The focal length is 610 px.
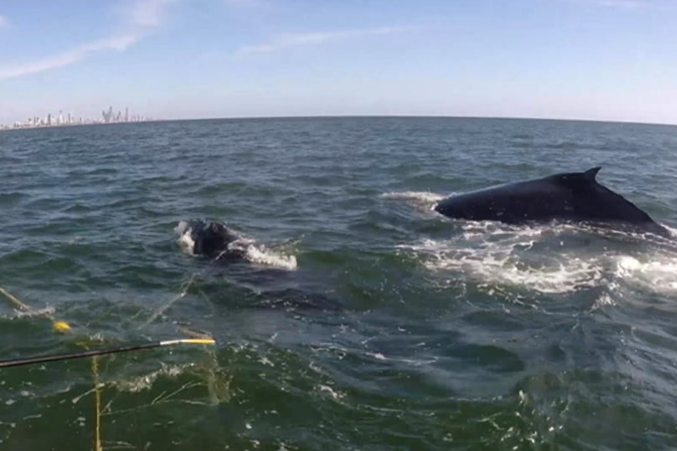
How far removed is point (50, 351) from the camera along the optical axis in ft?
28.8

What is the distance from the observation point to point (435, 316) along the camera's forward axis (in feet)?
34.3

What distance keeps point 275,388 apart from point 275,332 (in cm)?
181

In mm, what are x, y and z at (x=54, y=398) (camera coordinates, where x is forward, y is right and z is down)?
(7545, -3526, 2151)

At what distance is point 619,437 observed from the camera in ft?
22.4

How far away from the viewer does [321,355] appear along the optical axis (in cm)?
881

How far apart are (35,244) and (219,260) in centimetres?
542

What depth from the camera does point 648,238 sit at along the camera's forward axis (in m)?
15.7

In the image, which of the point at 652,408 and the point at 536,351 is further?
the point at 536,351

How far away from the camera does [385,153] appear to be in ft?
147

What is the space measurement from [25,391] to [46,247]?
8200 millimetres

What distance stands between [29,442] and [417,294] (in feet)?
23.2

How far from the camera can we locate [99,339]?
9.23 metres

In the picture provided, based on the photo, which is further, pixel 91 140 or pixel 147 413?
pixel 91 140

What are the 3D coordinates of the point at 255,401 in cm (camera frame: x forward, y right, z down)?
(757, -103, 219)

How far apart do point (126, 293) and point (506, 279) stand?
760cm

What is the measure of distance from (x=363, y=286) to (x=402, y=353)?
11.1ft

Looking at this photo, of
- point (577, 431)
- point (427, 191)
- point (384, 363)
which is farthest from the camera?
point (427, 191)

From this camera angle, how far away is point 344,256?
47.8 ft

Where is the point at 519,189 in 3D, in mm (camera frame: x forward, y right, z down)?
(18661, 5558, -1112)

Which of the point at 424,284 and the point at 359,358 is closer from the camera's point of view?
the point at 359,358

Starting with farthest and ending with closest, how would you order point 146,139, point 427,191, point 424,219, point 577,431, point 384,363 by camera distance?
point 146,139 > point 427,191 > point 424,219 > point 384,363 > point 577,431

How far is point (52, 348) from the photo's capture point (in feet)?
29.3
